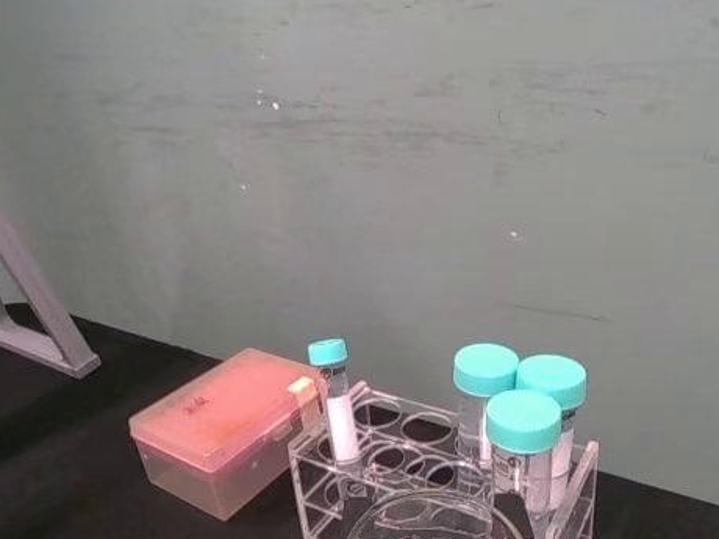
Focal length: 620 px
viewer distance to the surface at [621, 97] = 22.5 in.
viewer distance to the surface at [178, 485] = 16.1 in.
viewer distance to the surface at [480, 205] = 27.3 in.
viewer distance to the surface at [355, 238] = 32.0 in.
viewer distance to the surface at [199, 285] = 41.3 in.
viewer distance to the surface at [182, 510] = 16.1 in.
